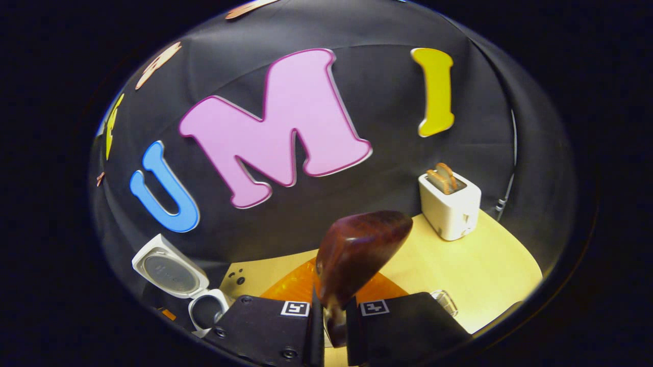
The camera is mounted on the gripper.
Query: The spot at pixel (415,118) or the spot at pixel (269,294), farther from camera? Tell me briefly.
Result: My answer is the spot at pixel (415,118).
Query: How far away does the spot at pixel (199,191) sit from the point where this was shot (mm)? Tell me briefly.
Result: Looks like 318 mm.
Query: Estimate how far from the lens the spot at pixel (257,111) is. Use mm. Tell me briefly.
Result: The camera is 252 mm from the spot at pixel (257,111).
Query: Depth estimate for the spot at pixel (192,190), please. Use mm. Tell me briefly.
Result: The depth is 310 mm.
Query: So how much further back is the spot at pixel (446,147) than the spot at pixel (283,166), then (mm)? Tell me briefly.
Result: Approximately 78 mm.
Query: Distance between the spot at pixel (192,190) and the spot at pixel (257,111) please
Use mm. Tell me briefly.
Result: I get 274 mm.
